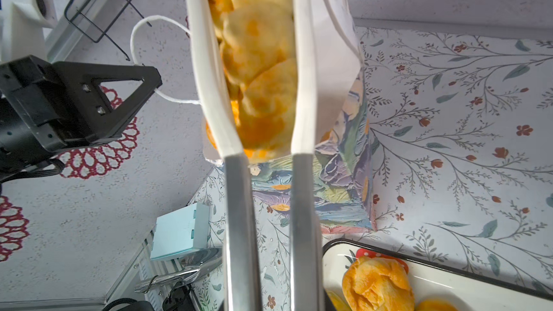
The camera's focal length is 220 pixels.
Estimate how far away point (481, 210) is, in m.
0.289
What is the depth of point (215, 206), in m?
0.551
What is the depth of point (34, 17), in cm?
19.4
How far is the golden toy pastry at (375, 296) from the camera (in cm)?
27.9
